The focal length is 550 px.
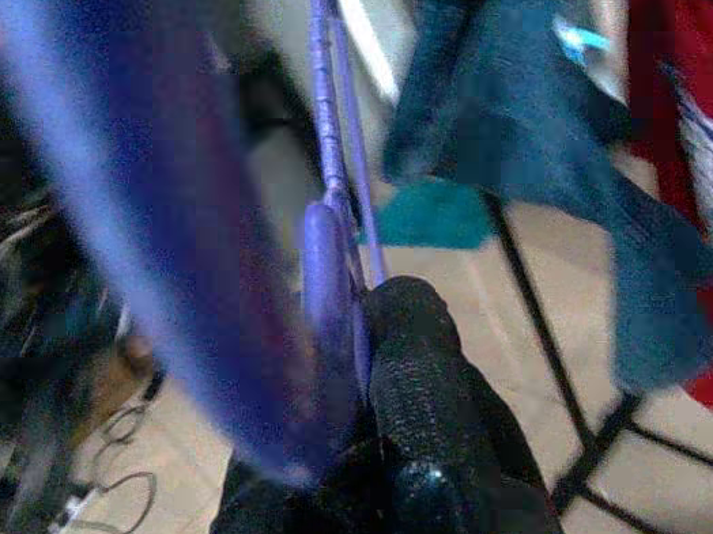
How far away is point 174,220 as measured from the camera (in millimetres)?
48

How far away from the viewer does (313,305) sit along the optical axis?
0.228ft

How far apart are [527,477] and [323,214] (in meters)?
0.046

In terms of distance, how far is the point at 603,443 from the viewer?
0.914 meters

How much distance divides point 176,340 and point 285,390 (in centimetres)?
1.4

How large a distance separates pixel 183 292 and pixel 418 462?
1.19 inches

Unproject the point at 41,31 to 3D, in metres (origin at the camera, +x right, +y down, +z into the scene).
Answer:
(-0.024, -0.018, 0.041)

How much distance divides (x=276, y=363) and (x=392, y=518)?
0.83 inches

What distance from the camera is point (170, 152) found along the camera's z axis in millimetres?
45

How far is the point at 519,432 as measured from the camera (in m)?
0.067

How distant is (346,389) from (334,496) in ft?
0.039

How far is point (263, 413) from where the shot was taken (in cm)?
6.0

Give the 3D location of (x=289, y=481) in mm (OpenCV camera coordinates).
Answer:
(-7, 24, 61)

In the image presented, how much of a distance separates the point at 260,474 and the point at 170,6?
1.89 inches

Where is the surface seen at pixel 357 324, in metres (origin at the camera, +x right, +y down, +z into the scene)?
(0.000, 0.007, 0.073)

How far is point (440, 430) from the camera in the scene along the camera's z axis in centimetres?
6.1

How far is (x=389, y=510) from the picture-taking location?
6.1cm

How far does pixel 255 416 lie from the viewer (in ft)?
0.198
